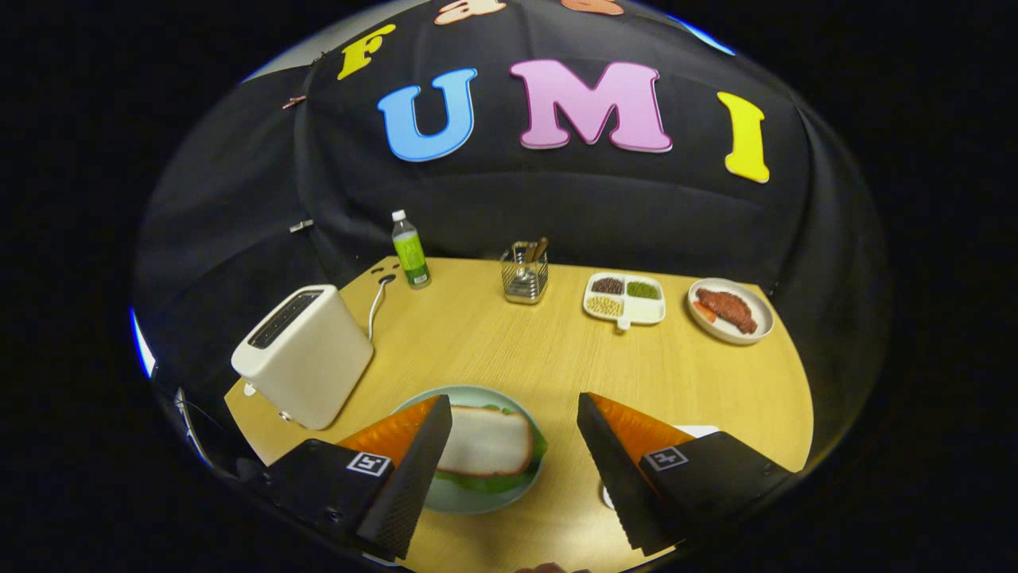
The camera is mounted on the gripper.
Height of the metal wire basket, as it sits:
96mm.
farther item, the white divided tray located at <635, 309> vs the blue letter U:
The blue letter U.
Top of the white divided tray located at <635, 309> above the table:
21mm.
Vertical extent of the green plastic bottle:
201mm.
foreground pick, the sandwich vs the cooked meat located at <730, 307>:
The sandwich.
